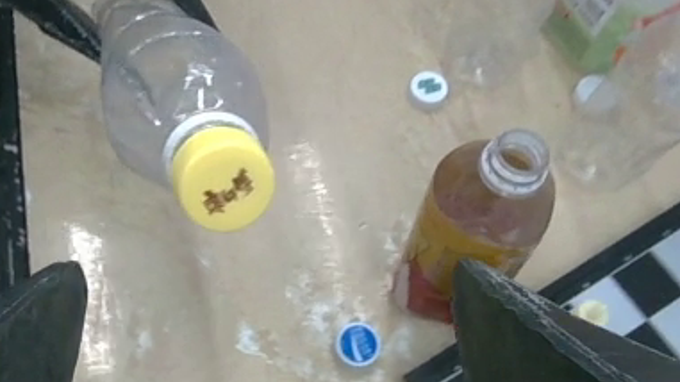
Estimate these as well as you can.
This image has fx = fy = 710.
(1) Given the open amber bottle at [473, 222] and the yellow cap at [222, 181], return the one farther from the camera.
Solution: open amber bottle
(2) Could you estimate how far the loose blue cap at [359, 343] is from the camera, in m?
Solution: 0.454
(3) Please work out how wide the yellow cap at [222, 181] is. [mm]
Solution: 28
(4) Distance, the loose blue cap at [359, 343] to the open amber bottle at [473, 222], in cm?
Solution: 14.1
